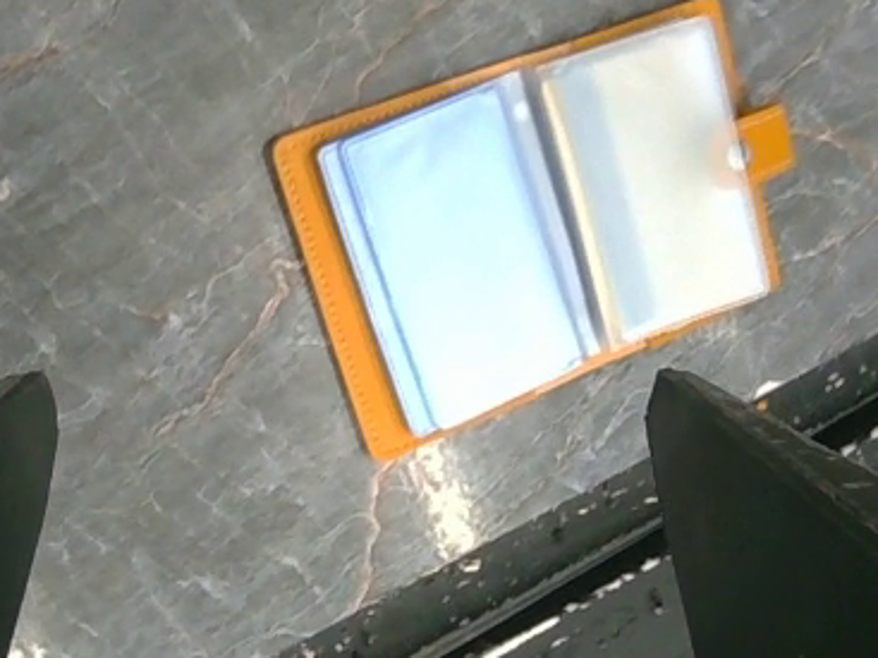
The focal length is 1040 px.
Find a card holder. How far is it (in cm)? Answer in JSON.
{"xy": [505, 199], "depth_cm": 31.6}
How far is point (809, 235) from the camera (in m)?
0.368
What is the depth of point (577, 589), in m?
0.354
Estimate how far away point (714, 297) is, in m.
0.336
